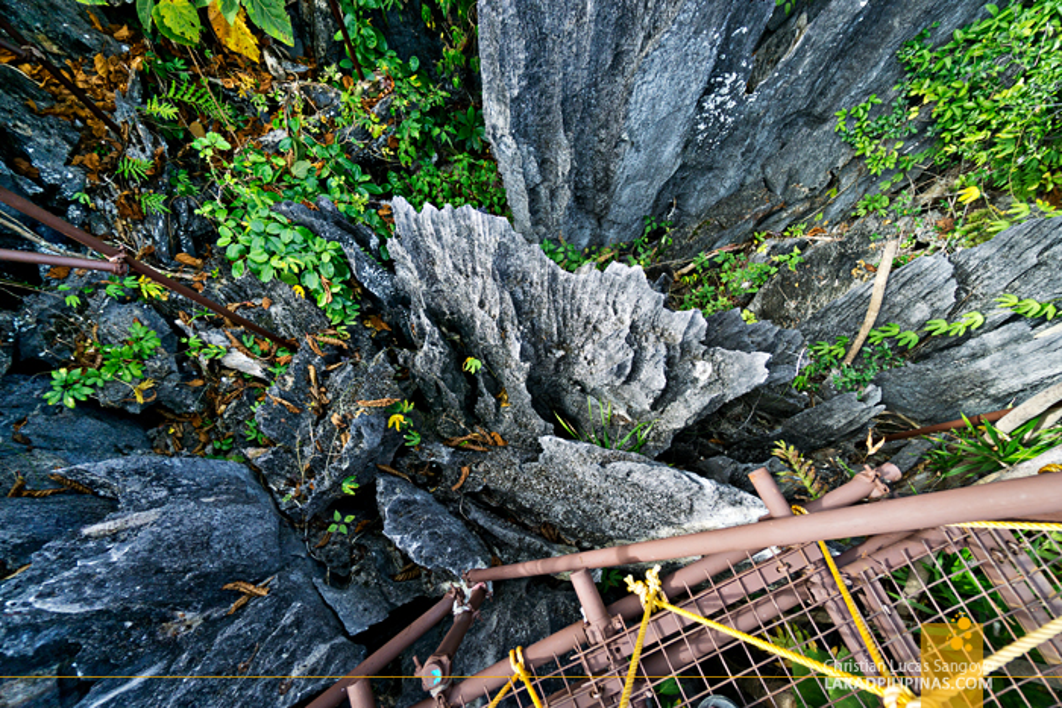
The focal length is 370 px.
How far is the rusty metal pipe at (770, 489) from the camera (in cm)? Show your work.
Opposite edges: (757, 469), (782, 517)
Actual span ≈ 27.4 cm
Span in pixels = sqrt((782 - 757)^2 + (517 - 469)^2) = 54 px
Depth = focal length * actual span / span in pixels = 370 * 27.4 / 54 = 187.7 cm
